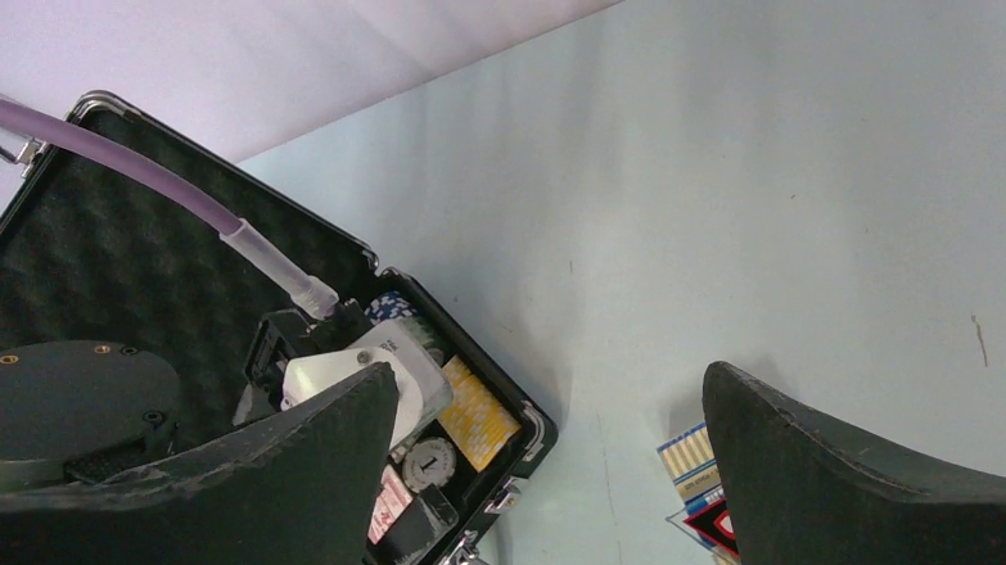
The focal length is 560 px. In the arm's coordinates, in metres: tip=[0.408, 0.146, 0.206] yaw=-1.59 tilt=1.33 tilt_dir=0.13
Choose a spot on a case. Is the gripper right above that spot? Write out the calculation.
Case: pixel (122, 272)
Going straight down, the gripper lands at: (733, 461)
Error right in the picture: about -0.338 m
Error up in the picture: about 0.124 m
Picture right, in the arm's axes = (cos(yaw), sin(yaw)) = (cos(-1.59), sin(-1.59)) = (-0.019, -1.000)
Picture up, in the arm's axes = (-sin(yaw), cos(yaw)) = (1.000, -0.019)
Move = error right * picture right + error up * picture up = -0.338 * (-0.019, -1.000) + 0.124 * (1.000, -0.019) = (0.130, 0.336) m
Goal = tip + move = (0.408, 0.146) + (0.130, 0.336) = (0.538, 0.482) m
Length of the move = sqrt(0.130^2 + 0.336^2) = 0.360 m
Lined up (within 0.02 m)? 0.360 >= 0.02, so no
